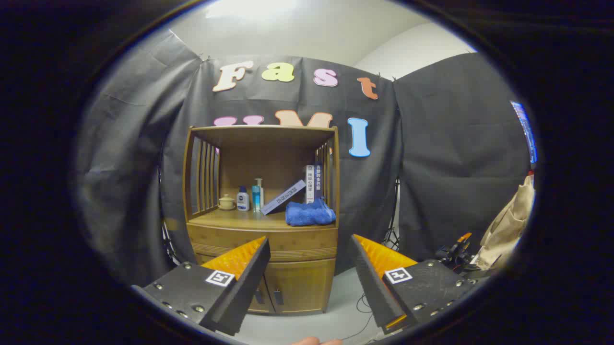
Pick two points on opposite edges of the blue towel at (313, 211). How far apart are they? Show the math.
Physical span ≈ 16.0 cm
Edges: (285, 213), (333, 211)
Span in the image = √((333 - 285)² + (213 - 211)²) = 48 px
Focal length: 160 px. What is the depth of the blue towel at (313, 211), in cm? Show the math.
Distance from the camera = focal length × physical span / span in the image = 160 × 16.0 / 48 = 53.3 cm
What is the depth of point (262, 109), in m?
0.824
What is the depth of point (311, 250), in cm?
48.1
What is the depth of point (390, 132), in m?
1.015
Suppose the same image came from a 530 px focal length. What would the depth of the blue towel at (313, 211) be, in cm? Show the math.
Distance from the camera = focal length × physical span / span in the image = 530 × 16.0 / 48 = 176.7 cm
